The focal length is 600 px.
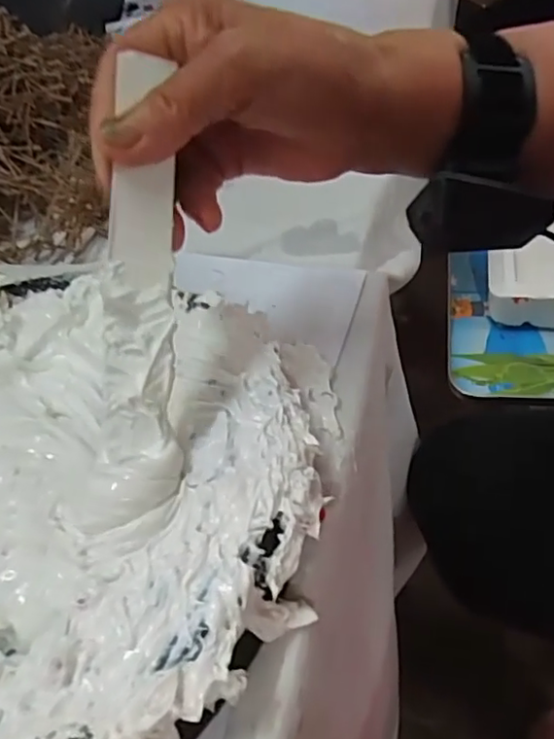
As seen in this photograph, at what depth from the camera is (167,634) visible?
21.6cm

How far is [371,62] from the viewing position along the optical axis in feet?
0.795

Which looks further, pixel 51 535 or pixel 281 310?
pixel 281 310

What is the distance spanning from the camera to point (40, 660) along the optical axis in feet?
0.707

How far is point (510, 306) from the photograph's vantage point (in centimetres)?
60.6

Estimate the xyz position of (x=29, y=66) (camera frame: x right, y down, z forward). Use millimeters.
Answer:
(-211, -266, 570)

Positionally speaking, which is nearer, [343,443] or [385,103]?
[385,103]

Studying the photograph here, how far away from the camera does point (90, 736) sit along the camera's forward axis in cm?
19.8

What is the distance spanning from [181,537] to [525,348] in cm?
49.0

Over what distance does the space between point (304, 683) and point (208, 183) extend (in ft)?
0.717

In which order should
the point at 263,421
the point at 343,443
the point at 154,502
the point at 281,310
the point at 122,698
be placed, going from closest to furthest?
the point at 122,698, the point at 154,502, the point at 263,421, the point at 343,443, the point at 281,310

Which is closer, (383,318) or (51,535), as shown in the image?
(51,535)

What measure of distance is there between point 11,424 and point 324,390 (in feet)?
0.491

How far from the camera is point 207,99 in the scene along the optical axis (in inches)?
9.09

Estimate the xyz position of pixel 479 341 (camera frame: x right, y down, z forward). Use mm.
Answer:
(223, -30, 633)

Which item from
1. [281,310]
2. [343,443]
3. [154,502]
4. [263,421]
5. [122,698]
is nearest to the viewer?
[122,698]

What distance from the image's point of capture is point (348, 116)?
248mm

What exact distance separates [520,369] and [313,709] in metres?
0.450

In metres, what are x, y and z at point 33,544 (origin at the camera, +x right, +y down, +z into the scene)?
(-0.092, 0.068, 0.251)

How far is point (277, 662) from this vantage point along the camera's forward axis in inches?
9.38

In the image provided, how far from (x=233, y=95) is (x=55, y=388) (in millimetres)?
176

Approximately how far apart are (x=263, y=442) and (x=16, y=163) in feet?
1.357

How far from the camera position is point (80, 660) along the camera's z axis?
0.214 m
